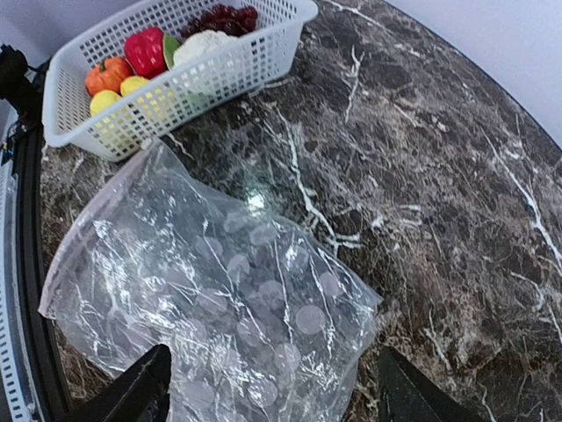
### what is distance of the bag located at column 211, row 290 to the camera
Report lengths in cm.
Somewhere near 27.5 cm.

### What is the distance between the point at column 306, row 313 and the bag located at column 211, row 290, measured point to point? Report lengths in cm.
The distance is about 9.2 cm.

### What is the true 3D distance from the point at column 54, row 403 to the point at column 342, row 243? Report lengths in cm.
About 36.7 cm, straight-line.

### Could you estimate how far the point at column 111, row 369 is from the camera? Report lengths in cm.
24.6 cm from the camera.

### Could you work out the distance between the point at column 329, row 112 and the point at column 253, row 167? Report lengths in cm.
approx 12.0 cm

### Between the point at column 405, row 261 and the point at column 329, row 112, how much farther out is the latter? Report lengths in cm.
About 8.9 cm.

